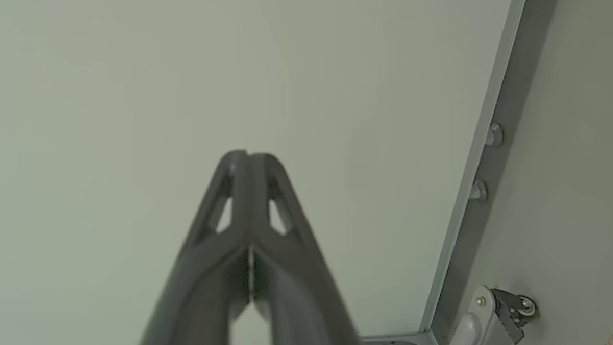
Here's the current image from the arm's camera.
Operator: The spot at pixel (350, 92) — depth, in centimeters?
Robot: 70.4 cm
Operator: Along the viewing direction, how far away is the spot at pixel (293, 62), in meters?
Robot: 0.662 m
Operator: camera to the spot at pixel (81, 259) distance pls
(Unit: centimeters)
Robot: 76.0 cm
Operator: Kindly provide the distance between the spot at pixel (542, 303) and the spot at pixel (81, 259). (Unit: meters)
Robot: 0.675 m
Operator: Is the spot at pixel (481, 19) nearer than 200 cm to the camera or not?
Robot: Yes
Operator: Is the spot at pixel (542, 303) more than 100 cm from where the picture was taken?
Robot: No
